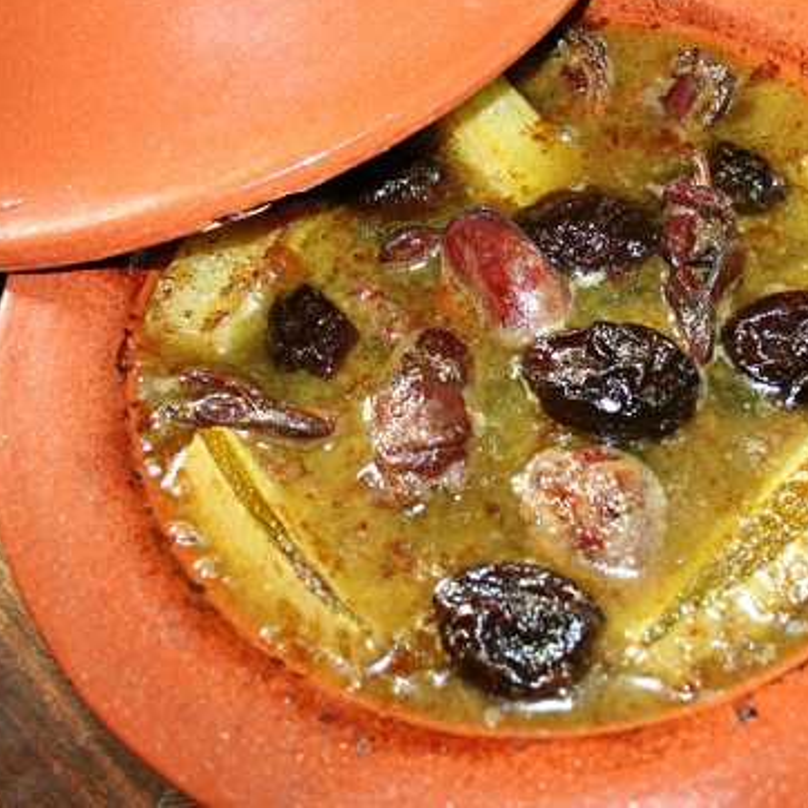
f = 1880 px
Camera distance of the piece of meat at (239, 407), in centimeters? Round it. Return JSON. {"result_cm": 43}
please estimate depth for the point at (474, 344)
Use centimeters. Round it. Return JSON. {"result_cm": 44}
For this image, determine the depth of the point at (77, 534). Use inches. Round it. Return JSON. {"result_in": 16}
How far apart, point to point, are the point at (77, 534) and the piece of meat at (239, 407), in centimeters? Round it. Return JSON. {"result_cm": 5}
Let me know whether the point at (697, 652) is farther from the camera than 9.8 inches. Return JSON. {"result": true}
